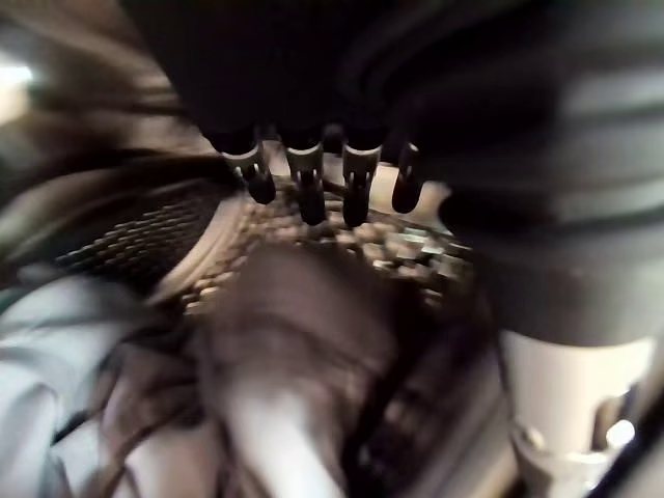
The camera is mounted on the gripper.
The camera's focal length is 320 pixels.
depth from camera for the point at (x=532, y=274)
Maybe 0.078 meters.
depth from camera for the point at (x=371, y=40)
Maybe 0.059 meters.
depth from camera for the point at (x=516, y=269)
Maybe 0.080 meters.
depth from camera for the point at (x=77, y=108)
Maybe 0.221 meters.
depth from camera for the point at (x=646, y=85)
Maybe 0.046 meters.
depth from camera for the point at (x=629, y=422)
Maybe 0.094 meters.
